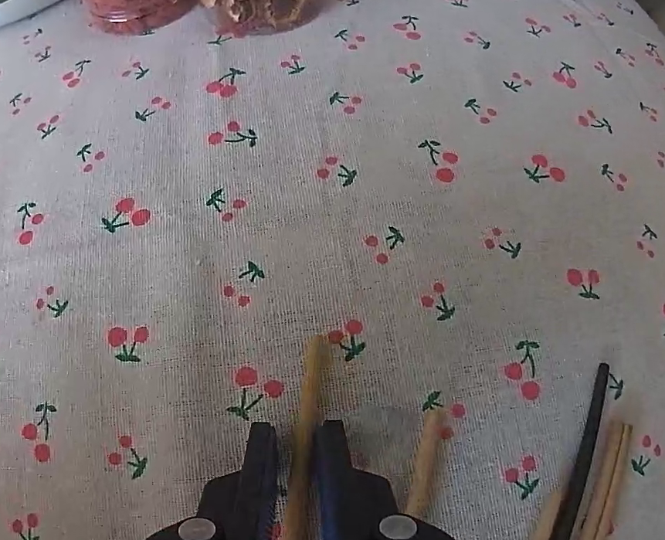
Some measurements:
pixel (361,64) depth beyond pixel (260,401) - 56 mm.
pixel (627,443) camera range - 120 mm.
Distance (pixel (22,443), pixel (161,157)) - 109 mm.
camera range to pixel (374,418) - 126 mm.
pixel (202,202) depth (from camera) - 153 mm.
